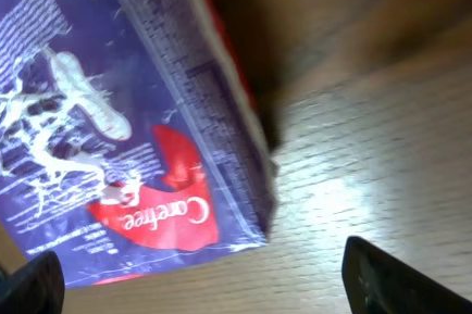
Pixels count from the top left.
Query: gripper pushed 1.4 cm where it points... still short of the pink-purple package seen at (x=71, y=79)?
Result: yes
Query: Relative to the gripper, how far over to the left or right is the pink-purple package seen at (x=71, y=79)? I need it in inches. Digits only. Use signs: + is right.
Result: -1.5
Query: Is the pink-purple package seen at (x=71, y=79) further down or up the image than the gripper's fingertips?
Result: up
